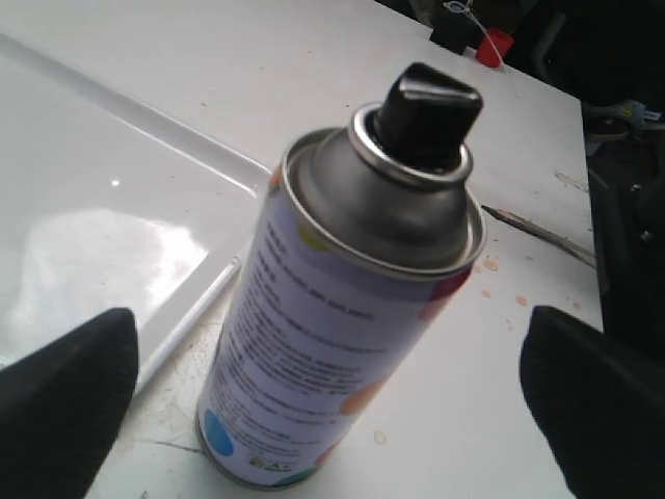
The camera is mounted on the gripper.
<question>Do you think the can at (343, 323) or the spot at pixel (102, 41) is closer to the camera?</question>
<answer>the can at (343, 323)</answer>
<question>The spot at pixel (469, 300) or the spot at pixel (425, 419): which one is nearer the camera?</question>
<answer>the spot at pixel (425, 419)</answer>
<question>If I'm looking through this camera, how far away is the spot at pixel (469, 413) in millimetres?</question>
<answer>252 millimeters</answer>
